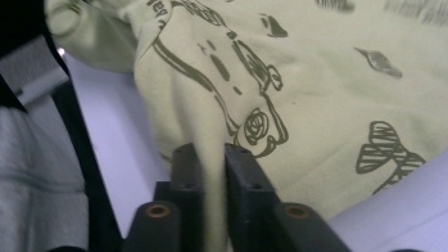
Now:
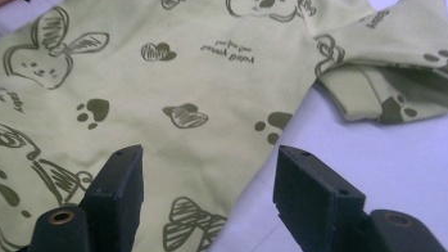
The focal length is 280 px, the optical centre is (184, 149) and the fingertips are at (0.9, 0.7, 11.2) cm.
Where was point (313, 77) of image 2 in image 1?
out of view
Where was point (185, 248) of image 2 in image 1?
[374, 176]
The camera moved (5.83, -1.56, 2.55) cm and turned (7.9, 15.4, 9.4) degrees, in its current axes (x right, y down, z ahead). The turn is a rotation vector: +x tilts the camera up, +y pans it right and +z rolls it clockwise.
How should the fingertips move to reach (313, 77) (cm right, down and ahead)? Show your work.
Match in image 1: out of view, so can't triangulate
Estimated depth ≈ 19.5 cm
Right of the camera = (x - centre x) × depth / focal length = (313 - 184) × 19.5 / 280 = 9.0 cm
Down from the camera = (y - centre y) × depth / focal length = (77 - 149) × 19.5 / 280 = -5.0 cm
Offset = (right, down, depth) - fingertips = (9.0, -5.0, 19.5) - (0.9, 0.7, 11.2) = (8.1, -5.7, 8.3) cm
If I closed now, would that point be between the fingertips? no
